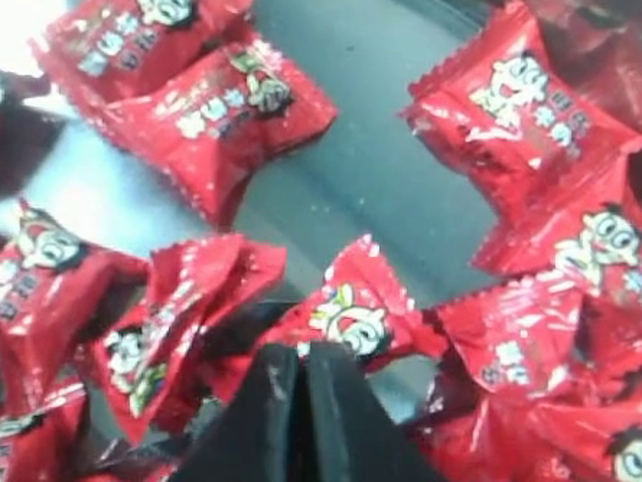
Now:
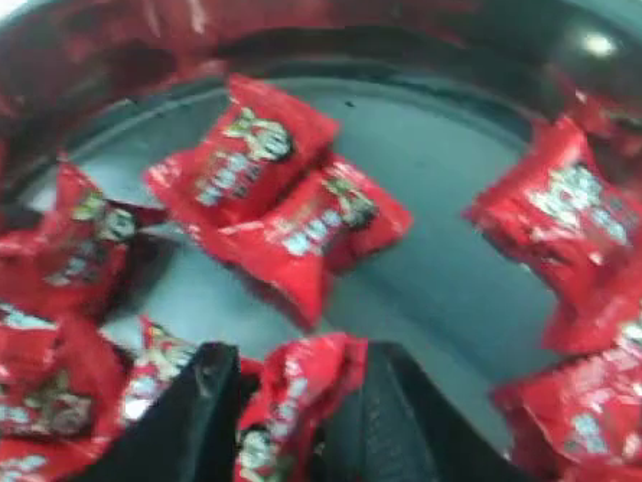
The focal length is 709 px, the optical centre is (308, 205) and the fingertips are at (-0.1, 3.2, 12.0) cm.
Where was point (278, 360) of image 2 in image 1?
[167, 261]
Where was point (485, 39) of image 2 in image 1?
out of view
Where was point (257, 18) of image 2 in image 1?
out of view
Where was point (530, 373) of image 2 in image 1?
[455, 292]
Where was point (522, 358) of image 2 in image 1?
[449, 273]
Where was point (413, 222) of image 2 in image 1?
[336, 112]
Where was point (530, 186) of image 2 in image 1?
[468, 78]
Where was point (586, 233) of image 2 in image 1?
[526, 134]
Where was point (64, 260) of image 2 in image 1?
out of view
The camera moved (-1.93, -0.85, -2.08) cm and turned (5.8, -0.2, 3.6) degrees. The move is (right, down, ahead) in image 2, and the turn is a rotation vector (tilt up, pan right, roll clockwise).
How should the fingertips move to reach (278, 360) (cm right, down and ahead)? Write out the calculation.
Match in image 1: (167, 261)
Lens distortion: small
With the camera's turn undone = (167, 261) rotated by (-5.8, 0.2, -3.6) degrees = (174, 343)
Shift in x = 174 - 278 = -104 px
Pixels from centre = 174 - 308 = -134 px
Depth = (focal length * move right - pixels from centre * move ahead) / shift = (709 * (-1.93) - (-134) * (-2.08)) / (-104) = (-1368.37 - 278.72) / (-104) = -1647.09 / (-104) = 15.8 cm
Right of the camera = (x - centre x) * depth / focal length = (278 - 308) * 15.8 / 709 = -0.7 cm
Down from the camera = (y - centre y) * depth / focal length = (360 - 205) * 15.8 / 709 = 3.5 cm
From the fingertips = (right, down, depth) - fingertips = (-0.7, 3.5, 15.8) - (-0.1, 3.2, 12.0) = (-0.6, 0.3, 3.8) cm
Is that point where the fingertips would close? no
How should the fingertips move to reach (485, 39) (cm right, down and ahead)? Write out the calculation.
Match in image 1: out of view, so can't triangulate
Depth: about 16.5 cm
Right of the camera = (x - centre x) * depth / focal length = (485 - 308) * 16.5 / 709 = 4.1 cm
Down from the camera = (y - centre y) * depth / focal length = (39 - 205) * 16.5 / 709 = -3.9 cm
From the fingertips = (right, down, depth) - fingertips = (4.1, -3.9, 16.5) - (-0.1, 3.2, 12.0) = (4.2, -7.1, 4.5) cm
Is that point where the fingertips would close? no
